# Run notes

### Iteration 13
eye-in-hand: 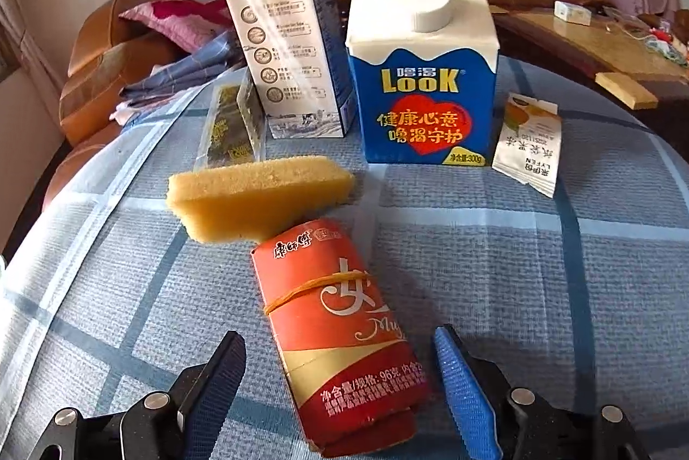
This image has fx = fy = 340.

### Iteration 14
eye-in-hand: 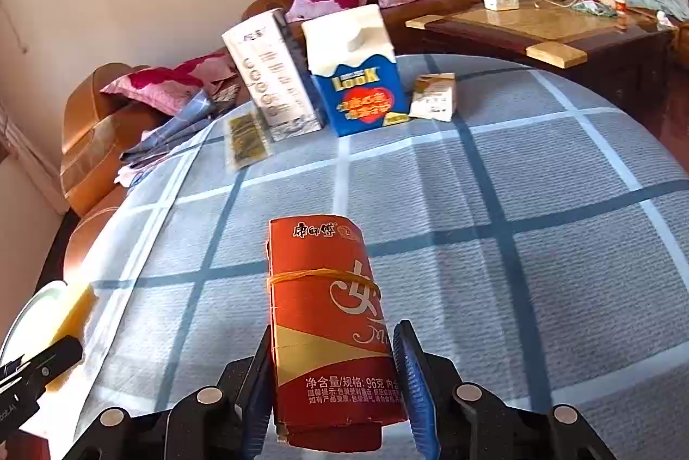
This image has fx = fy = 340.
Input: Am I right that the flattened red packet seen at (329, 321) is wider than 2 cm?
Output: Yes
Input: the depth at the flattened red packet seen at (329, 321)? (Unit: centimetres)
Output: ~10.5 cm
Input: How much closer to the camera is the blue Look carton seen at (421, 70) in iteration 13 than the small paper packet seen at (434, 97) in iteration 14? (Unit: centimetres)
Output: 12.9 cm
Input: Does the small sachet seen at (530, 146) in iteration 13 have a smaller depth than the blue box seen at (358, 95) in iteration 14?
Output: Yes
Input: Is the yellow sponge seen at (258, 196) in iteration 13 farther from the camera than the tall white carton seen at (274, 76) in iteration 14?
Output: No
